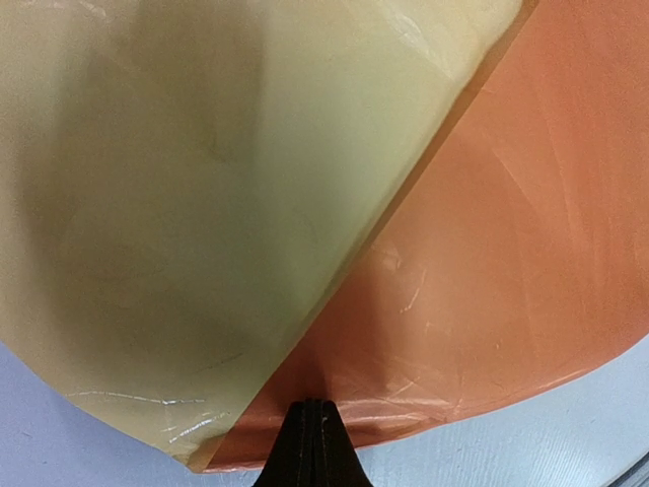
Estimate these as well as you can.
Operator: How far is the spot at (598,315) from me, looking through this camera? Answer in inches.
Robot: The spot at (598,315) appears at a camera distance of 4.5 in.
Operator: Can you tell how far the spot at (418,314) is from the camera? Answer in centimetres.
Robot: The spot at (418,314) appears at a camera distance of 9.8 cm.
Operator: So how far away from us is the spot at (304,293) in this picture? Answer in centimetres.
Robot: Seen from the camera, the spot at (304,293) lies at a depth of 9.1 cm.
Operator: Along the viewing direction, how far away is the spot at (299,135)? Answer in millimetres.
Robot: The spot at (299,135) is at a depth of 87 mm.
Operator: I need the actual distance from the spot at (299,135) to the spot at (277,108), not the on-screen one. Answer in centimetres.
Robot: The straight-line distance between the spot at (299,135) and the spot at (277,108) is 0.9 cm.
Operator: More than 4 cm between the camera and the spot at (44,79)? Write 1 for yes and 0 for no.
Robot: 1
